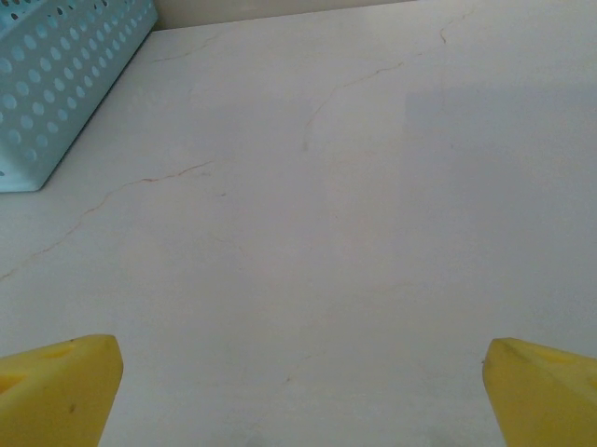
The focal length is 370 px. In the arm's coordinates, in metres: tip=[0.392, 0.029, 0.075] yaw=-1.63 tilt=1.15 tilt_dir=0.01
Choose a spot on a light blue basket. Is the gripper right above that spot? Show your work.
Light blue basket: at (65, 48)
Spot straight below the gripper: (324, 410)
Gap right in the image ≈ -0.188 m
Gap up in the image ≈ 0.248 m
Image right, in the arm's axes = (cos(yaw), sin(yaw)) = (cos(-1.63), sin(-1.63)) = (-0.059, -0.998)
Image up, in the arm's axes = (-sin(yaw), cos(yaw)) = (0.998, -0.059)
Move = gap right × image right + gap up × image up = -0.188 × (-0.059, -0.998) + 0.248 × (0.998, -0.059) = (0.259, 0.173) m
Target = tip + move = (0.392, 0.029) + (0.259, 0.173) = (0.651, 0.202) m
Distance to move = √(0.259² + 0.173²) = 0.311 m
Lined up (within 0.02 m)? 0.311 ≥ 0.02, so no
